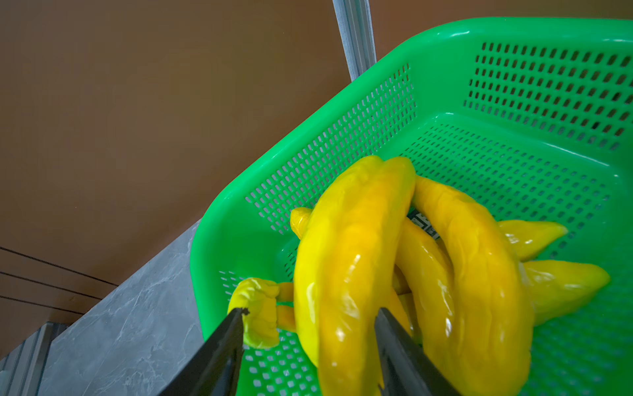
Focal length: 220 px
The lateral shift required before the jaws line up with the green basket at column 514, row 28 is 19.2cm to the right.
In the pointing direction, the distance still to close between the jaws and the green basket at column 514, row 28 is 19.1cm.
